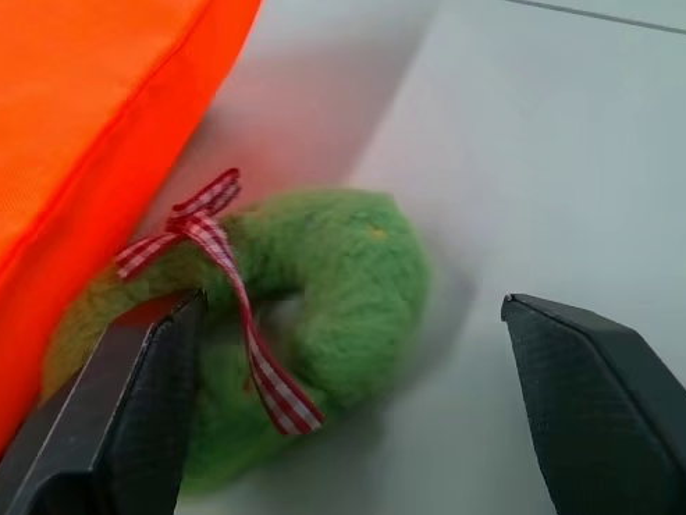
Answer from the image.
### Is distance camera to the point at (373,66) smaller than 360mm?
yes

### Quick one: the point at (195,439) or the point at (454,258), which is farther out from the camera?
point at (454,258)

### What depth does the camera see the point at (10,311) at, in millimetres? Roughly is fine. Digits only.
84

### What's the distance from my viewpoint to the point at (459,464), in millimetres? Roughly is fine. Digits only.
95

